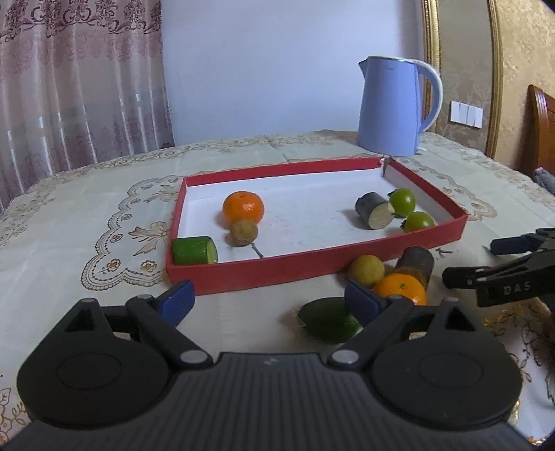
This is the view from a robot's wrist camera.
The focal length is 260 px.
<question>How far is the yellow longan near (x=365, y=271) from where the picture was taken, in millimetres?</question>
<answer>189mm</answer>
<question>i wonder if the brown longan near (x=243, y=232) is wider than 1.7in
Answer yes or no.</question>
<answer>no</answer>
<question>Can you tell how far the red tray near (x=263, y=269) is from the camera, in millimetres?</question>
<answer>191mm</answer>
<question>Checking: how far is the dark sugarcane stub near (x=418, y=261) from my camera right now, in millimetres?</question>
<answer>176mm</answer>
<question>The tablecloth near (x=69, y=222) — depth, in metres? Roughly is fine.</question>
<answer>0.30m</answer>
